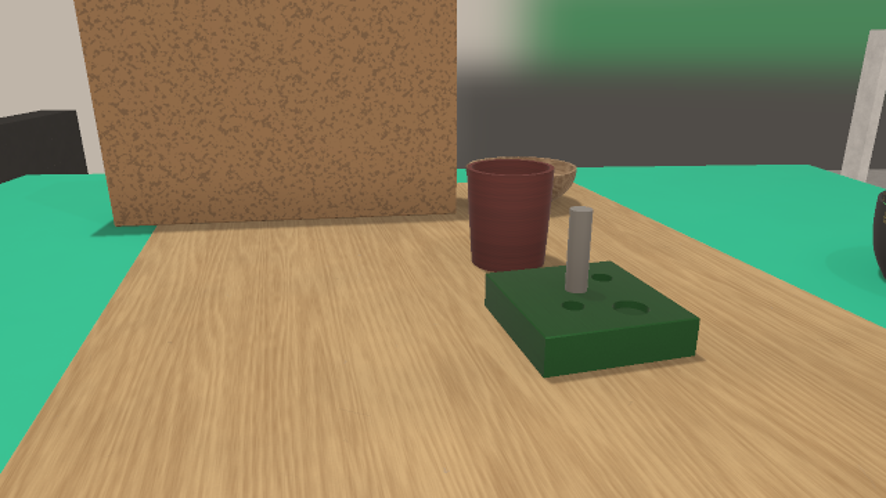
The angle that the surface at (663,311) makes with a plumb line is 90 deg.
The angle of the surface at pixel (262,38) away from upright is 0 deg.
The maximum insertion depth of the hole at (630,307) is 0.3 centimeters.
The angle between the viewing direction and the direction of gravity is 71 deg.
